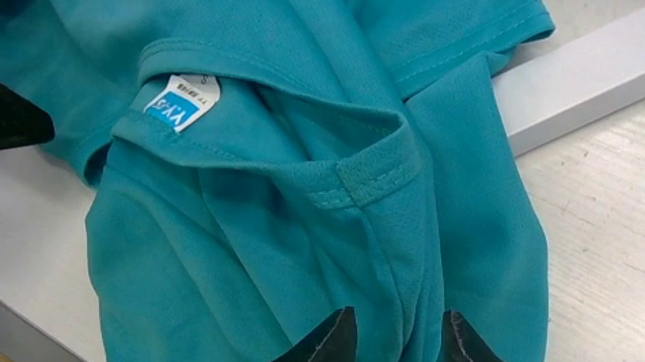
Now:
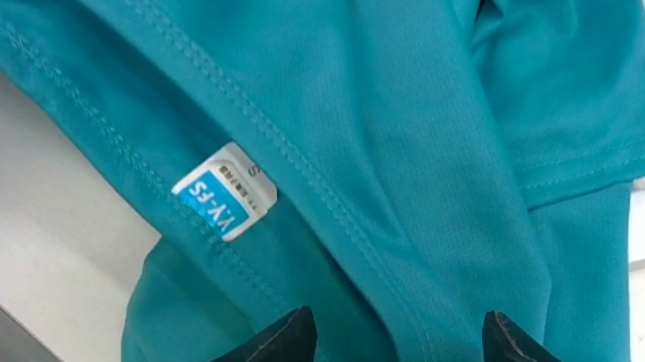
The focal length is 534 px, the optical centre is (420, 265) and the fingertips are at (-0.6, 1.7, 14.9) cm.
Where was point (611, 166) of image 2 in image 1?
[479, 44]
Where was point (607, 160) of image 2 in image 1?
[475, 40]
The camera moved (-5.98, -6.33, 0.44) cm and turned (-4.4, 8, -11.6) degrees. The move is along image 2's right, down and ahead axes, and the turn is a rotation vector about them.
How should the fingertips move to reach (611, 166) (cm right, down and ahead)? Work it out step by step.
In image 1: (479, 44)
Lens distortion: small
Corrected for the turn = (479, 44) rotated by (4.4, -8, 11.6) degrees = (454, 7)
Shift in y = 7 - 166 = -159 px
Pixels from centre = 7 - 265 = -258 px
Depth = (focal length * move down - pixels from centre * move ahead) / shift = (534 * (-6.33) - (-258) * 0.44) / (-159) = (-3380.22 - (-113.52)) / (-159) = -3266.7 / (-159) = 20.5 cm
Right of the camera = (x - centre x) * depth / focal length = (611 - 420) * 20.5 / 534 = 7.3 cm
Down from the camera = (y - centre y) * depth / focal length = (166 - 265) * 20.5 / 534 = -3.8 cm
Offset = (right, down, depth) - fingertips = (7.3, -3.8, 20.5) - (-0.6, 1.7, 14.9) = (7.9, -5.5, 5.6) cm
Between the fingers? no
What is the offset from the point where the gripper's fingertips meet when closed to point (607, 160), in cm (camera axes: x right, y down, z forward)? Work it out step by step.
In image 1: (475, 40)
Lens distortion: small
Corrected for the turn = (475, 40) rotated by (4.4, -8, 11.6) degrees = (451, 2)
Shift in y = 2 - 160 = -158 px
Pixels from centre = 2 - 265 = -263 px
Depth = (focal length * move down - pixels from centre * move ahead) / shift = (534 * (-6.33) - (-263) * 0.44) / (-158) = (-3380.22 - (-115.72)) / (-158) = -3264.5 / (-158) = 20.7 cm
Right of the camera = (x - centre x) * depth / focal length = (607 - 420) * 20.7 / 534 = 7.2 cm
Down from the camera = (y - centre y) * depth / focal length = (160 - 265) * 20.7 / 534 = -4.1 cm
Offset = (right, down, depth) - fingertips = (7.2, -4.1, 20.7) - (-0.6, 1.7, 14.9) = (7.8, -5.8, 5.8) cm
Between the fingers? no
